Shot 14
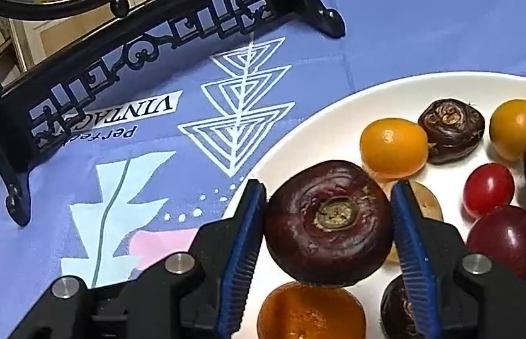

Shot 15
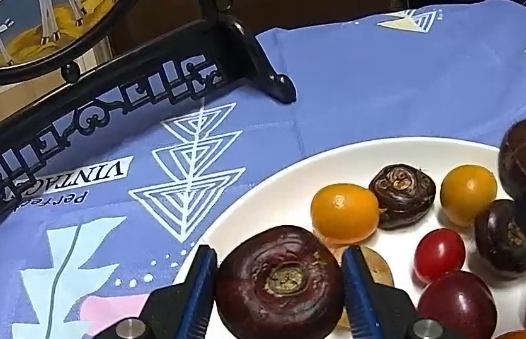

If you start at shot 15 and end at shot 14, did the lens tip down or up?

down

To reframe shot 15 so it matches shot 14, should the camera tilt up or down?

down

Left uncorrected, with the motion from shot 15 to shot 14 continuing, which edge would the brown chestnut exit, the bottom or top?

top

